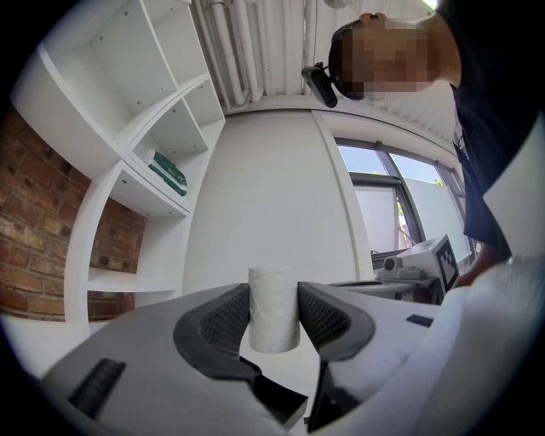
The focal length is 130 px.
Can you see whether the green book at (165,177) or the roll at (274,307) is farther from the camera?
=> The green book.
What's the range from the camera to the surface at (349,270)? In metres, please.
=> 0.612 metres.
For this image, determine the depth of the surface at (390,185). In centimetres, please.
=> 121.1 centimetres.
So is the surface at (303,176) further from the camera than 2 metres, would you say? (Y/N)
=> N.
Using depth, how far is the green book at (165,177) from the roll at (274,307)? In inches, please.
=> 17.4 inches.
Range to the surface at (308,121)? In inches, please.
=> 47.6 inches.
